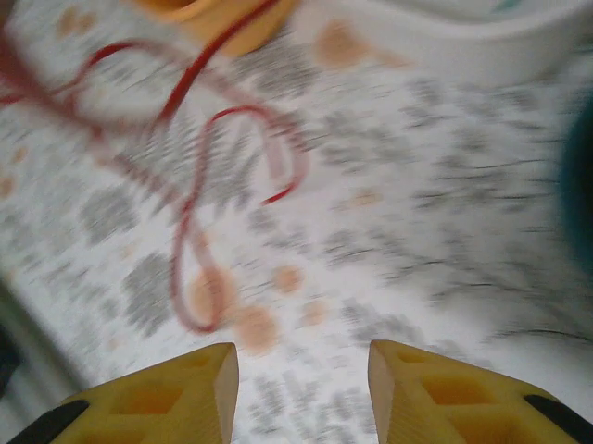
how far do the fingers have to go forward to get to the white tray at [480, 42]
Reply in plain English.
The gripper's remaining advance to be level with the white tray at [480, 42] is 8.7 centimetres.

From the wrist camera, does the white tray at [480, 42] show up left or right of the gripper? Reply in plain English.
With the gripper as reference, the white tray at [480, 42] sits to the right.

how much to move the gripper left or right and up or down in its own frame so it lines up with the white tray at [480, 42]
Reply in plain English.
The alignment correction needed for the white tray at [480, 42] in the gripper's own frame is 7.1 centimetres to the right and 7.6 centimetres up.

